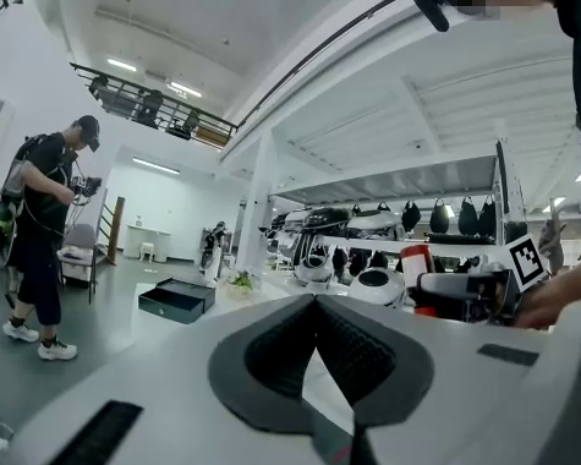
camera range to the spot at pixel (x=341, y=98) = 131 cm
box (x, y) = (x=175, y=299)
